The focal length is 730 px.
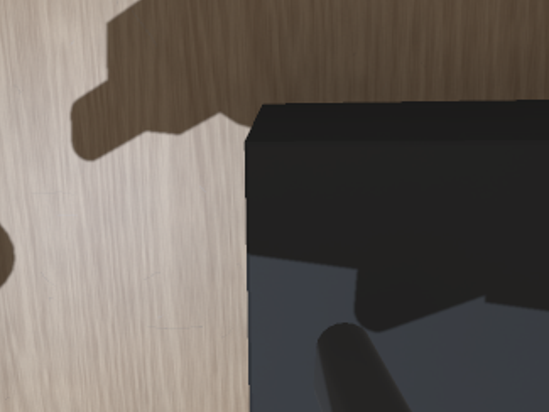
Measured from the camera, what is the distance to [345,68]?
0.633 feet

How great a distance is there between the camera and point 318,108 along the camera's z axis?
0.609ft

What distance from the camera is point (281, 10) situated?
190mm

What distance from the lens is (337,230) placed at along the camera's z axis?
0.151 metres

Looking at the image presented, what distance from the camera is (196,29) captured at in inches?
7.56

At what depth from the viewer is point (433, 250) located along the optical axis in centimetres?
15.1

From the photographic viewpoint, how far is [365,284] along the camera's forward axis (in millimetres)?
154
